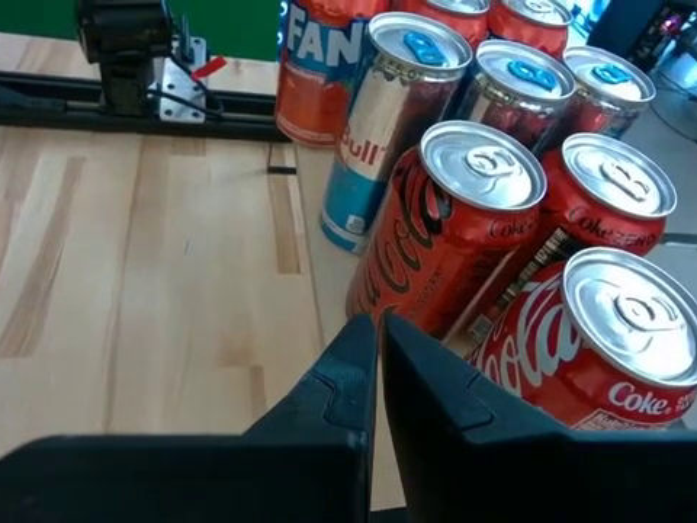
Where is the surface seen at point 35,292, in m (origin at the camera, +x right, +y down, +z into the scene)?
(-0.267, 0.027, 0.396)

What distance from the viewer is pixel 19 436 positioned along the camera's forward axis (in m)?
0.329

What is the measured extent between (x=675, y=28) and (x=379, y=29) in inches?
139.88

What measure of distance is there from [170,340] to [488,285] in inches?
11.28

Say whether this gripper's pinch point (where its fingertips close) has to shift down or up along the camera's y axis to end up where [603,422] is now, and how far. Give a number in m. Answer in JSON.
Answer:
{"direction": "down", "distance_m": 0.034}

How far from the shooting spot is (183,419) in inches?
14.22

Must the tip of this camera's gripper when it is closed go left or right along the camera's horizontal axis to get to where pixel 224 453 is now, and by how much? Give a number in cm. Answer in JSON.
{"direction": "left", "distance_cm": 1.8}

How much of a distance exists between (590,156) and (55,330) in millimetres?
401

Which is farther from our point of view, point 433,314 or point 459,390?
point 433,314

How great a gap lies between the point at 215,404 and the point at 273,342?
7.3cm

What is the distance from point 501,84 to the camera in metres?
0.217

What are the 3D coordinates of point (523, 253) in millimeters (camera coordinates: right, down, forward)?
(84, -4, 227)

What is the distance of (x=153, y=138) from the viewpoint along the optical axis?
543mm

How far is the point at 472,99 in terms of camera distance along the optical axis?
227 mm

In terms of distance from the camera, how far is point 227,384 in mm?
385

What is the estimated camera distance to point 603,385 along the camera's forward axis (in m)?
0.146

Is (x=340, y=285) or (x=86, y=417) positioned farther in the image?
(x=86, y=417)

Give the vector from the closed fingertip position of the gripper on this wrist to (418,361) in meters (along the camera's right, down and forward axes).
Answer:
(0.003, -0.001, -0.030)

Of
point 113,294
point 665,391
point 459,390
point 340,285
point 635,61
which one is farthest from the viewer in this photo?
point 635,61

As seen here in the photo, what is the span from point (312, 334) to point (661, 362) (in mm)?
315

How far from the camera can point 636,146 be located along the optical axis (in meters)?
2.547

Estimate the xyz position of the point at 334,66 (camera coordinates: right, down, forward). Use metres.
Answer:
(-0.009, -0.122, 0.292)

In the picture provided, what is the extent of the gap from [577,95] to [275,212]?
1.113 feet

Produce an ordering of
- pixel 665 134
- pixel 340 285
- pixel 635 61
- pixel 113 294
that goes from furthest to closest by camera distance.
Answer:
pixel 635 61, pixel 665 134, pixel 113 294, pixel 340 285

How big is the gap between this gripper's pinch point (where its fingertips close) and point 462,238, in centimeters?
8.4

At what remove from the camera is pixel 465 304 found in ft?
0.720
